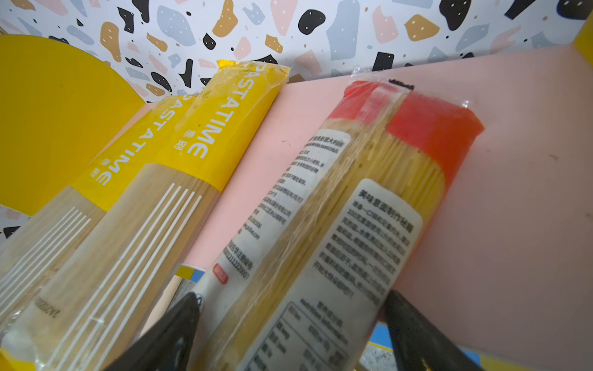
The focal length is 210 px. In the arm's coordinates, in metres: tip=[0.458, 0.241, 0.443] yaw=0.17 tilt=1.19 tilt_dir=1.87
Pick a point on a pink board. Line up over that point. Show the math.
Pink board: at (497, 276)
Where the gripper would land: (289, 302)
Gap right in the image ≈ 0.092 m
Gap up in the image ≈ 0.008 m
Image right, in the arm's axes = (cos(yaw), sin(yaw)) = (cos(0.17), sin(0.17)) = (0.986, 0.169)
Image up, in the arm's axes = (-sin(yaw), cos(yaw)) = (-0.169, 0.986)
Move = gap right · image right + gap up · image up = 0.092 · (0.986, 0.169) + 0.008 · (-0.169, 0.986) = (0.089, 0.023) m
New position = tip + move = (0.458, 0.241) + (0.089, 0.023) = (0.547, 0.264) m
Length of the move = √(0.089² + 0.023²) = 0.092 m
Lined up to begin with (within 0.02 m)? 0.092 ≥ 0.02, so no
